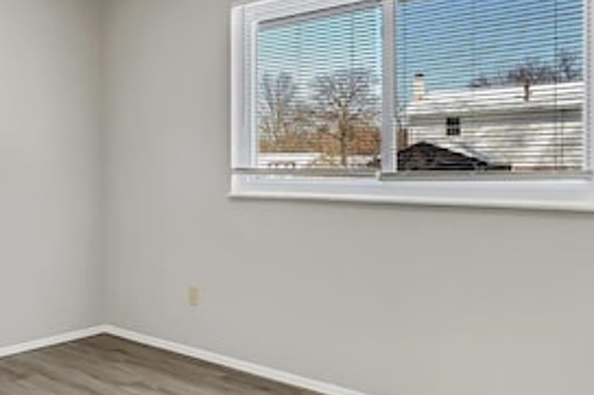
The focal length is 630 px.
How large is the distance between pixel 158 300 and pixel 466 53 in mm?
2330

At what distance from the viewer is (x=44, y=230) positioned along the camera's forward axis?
153 inches

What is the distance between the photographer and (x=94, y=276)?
423cm

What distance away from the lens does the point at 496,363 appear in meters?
2.83

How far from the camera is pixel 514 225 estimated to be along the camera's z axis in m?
2.78

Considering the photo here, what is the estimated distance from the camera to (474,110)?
9.54ft

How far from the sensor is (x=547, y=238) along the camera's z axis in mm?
2712

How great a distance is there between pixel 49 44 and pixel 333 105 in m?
1.92

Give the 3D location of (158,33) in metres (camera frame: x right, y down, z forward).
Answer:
(-0.90, -1.05, 3.94)

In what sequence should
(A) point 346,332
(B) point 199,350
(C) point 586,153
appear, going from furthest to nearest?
1. (B) point 199,350
2. (A) point 346,332
3. (C) point 586,153

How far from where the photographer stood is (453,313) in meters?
2.92

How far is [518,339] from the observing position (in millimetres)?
2779

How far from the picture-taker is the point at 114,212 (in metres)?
4.21

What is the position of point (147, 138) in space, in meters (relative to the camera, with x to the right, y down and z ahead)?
(-0.99, -0.39, 4.03)

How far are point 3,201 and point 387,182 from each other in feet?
7.44

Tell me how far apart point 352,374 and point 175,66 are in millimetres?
2066

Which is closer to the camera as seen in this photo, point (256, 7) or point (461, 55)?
point (461, 55)

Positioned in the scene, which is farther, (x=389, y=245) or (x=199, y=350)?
(x=199, y=350)

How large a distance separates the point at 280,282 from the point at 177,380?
30.1 inches

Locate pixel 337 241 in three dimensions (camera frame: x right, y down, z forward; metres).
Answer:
(0.17, 0.21, 3.23)

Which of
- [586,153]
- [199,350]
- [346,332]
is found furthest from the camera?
[199,350]

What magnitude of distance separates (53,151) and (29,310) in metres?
1.03
